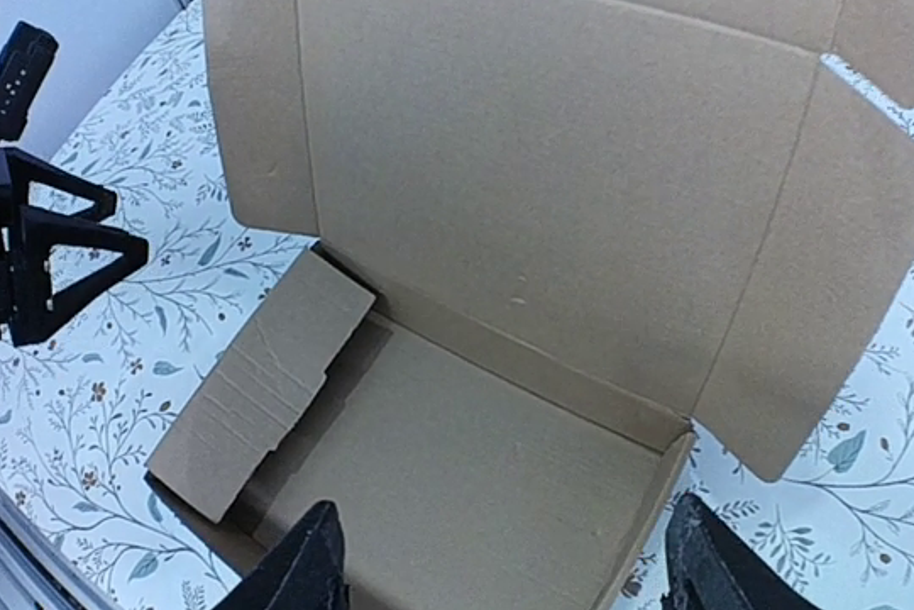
**alignment move for the sheet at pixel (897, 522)?
[a] 0.24 m right / 0.18 m down
[b] 0.24 m left / 0.18 m down
[c] 0.24 m right / 0.18 m up
[d] 0.24 m left / 0.18 m up**
[a] 0.24 m right / 0.18 m down

**Say whether the arm needs to shift left or right to align with the box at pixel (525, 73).
[a] left
[b] right**
[b] right

**Question for the scene: gripper goes 0.2 m ahead in its facing direction — is the sheet still beyond it?
[a] No
[b] Yes**
[a] No

